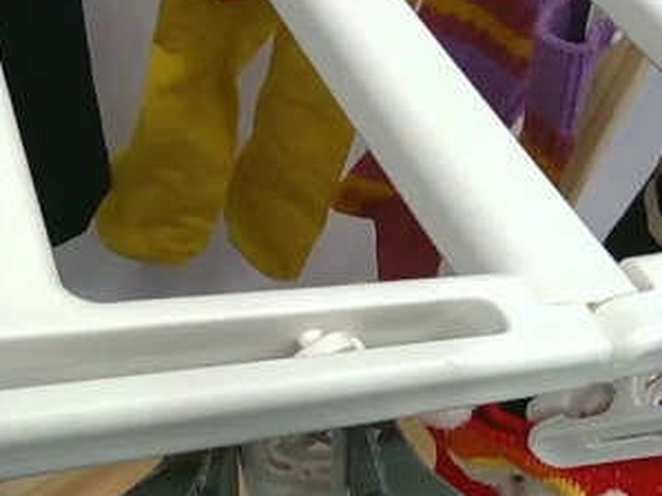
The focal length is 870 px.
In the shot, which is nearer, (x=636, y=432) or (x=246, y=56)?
(x=636, y=432)

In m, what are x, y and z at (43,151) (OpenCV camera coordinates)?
(-0.144, -0.048, 0.434)

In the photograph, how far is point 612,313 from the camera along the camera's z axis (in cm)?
13.8

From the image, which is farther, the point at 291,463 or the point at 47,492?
the point at 47,492

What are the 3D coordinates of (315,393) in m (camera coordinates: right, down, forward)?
(-0.002, 0.018, 0.104)

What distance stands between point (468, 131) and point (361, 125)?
0.02 meters

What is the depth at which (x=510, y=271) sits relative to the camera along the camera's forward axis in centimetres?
14.2

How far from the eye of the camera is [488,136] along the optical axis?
16.7cm

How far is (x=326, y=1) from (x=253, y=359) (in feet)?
0.34

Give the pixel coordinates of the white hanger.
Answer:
(253,346)

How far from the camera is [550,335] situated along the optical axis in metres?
0.13

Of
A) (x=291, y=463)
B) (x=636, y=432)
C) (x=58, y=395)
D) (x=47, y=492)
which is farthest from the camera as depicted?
(x=47, y=492)

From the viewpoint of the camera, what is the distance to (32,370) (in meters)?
0.10

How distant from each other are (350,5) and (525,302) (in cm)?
8.8

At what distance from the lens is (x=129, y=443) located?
96mm

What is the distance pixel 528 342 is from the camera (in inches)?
4.90

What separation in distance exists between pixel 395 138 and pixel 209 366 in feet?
0.24

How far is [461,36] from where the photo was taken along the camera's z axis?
434 mm
